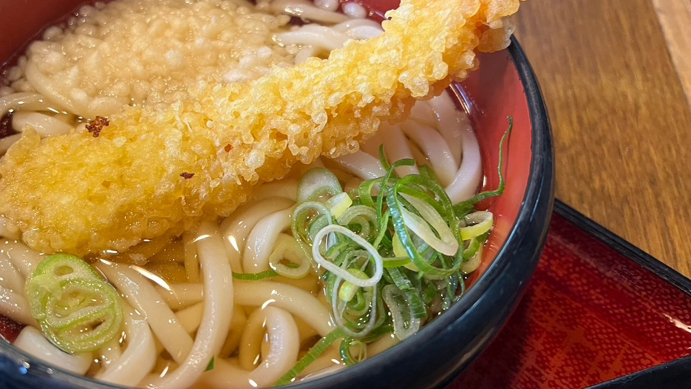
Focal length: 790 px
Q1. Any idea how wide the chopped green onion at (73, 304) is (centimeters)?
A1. 2.3

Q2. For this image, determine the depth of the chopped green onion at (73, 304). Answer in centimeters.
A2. 17.7

